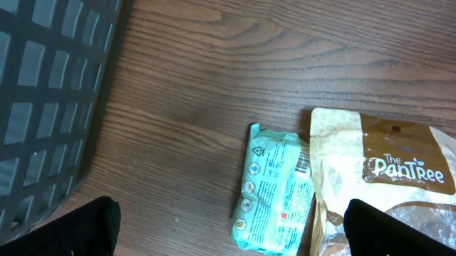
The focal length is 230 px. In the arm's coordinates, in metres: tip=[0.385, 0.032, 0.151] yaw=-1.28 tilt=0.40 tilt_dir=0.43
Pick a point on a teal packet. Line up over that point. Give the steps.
Teal packet: pixel (273, 208)
Spot straight below the gripper: (236, 151)
Gap right in the image: about 0.037 m
Gap up in the image: about -0.052 m
Image right, in the arm's axes = (cos(yaw), sin(yaw)) = (cos(-1.28), sin(-1.28)) = (0.287, -0.958)
Image up, in the arm's axes = (-sin(yaw), cos(yaw)) = (0.958, 0.287)
Move = gap right * image right + gap up * image up = 0.037 * (0.287, -0.958) + (-0.052) * (0.958, 0.287) = (-0.039, -0.050) m
Target = tip + move = (0.385, 0.032) + (-0.039, -0.050) = (0.346, -0.018) m
Distance to move = sqrt((-0.039)^2 + (-0.050)^2) = 0.063 m
Already lined up (within 0.02 m)? 0.063 >= 0.02, so no
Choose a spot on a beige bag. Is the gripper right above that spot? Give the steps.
Beige bag: pixel (383, 160)
Spot straight below the gripper: (236, 151)
Gap right in the image: about 0.128 m
Gap up in the image: about 0.001 m
Image right, in the arm's axes = (cos(yaw), sin(yaw)) = (cos(-1.28), sin(-1.28)) = (0.287, -0.958)
Image up, in the arm's axes = (-sin(yaw), cos(yaw)) = (0.958, 0.287)
Move = gap right * image right + gap up * image up = 0.128 * (0.287, -0.958) + 0.001 * (0.958, 0.287) = (0.038, -0.122) m
Target = tip + move = (0.385, 0.032) + (0.038, -0.122) = (0.423, -0.090) m
Distance to move = sqrt(0.038^2 + (-0.122)^2) = 0.128 m
Lined up (within 0.02 m)? 0.128 >= 0.02, so no
